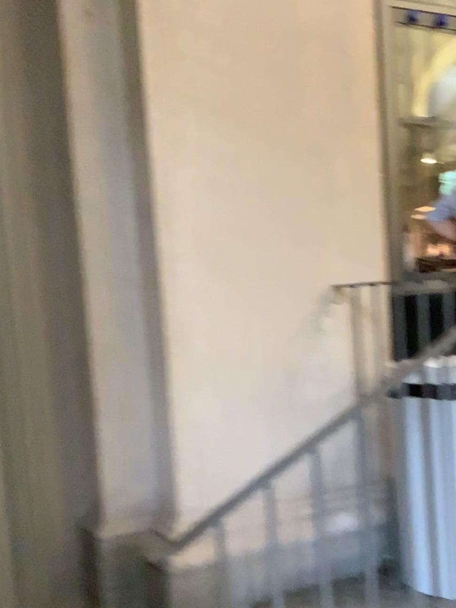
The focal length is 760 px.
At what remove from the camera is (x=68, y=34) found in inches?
98.0

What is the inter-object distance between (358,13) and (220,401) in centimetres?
144

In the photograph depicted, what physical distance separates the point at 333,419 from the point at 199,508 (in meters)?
0.57

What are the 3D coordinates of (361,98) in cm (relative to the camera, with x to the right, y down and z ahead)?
(47, -72, 271)

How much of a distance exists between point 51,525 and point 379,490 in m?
1.12

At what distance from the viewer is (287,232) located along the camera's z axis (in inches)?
102

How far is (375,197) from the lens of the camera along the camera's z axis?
2768mm

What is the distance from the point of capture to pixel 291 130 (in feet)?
8.50

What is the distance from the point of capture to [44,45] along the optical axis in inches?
101

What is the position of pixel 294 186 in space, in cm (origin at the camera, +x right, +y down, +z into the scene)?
(23, -40, 260)

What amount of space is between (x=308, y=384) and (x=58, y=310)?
2.91ft

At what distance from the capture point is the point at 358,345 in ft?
9.02

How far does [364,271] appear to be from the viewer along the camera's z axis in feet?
9.12

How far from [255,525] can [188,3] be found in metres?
1.67

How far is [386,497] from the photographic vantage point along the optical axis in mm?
2561

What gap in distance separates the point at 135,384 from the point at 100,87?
947 millimetres

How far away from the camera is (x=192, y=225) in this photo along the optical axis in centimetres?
242

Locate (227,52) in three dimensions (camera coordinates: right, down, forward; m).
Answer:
(0.00, -0.80, 2.48)
